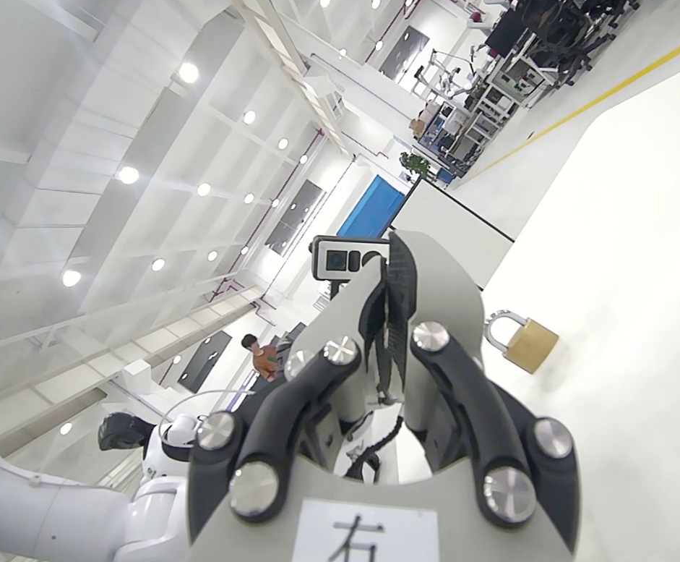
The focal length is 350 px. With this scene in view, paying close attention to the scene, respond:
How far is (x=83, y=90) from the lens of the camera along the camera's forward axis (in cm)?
319.7

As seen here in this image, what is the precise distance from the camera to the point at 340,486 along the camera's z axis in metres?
0.07

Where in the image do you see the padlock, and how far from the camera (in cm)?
(530, 343), 33.2 cm

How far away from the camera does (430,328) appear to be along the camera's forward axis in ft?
0.31

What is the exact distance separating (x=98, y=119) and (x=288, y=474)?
177.58 inches

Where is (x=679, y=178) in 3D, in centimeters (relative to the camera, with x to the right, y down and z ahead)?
(30.4, -9.1, 27.1)

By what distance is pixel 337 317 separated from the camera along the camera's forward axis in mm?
109

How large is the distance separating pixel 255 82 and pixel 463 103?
3525 mm

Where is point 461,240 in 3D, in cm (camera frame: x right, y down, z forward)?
(69.8, -23.9, 193.0)

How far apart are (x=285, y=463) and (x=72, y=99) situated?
4.46 metres

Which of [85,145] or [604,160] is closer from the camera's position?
[604,160]

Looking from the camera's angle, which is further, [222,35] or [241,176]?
[241,176]

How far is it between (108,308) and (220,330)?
220.6 cm

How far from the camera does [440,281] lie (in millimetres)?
108

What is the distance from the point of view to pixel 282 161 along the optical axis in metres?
6.77

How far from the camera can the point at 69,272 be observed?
4601 mm

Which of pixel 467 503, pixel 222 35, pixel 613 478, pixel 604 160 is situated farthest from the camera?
pixel 222 35

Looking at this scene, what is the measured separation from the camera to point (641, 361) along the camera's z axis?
8.74 inches
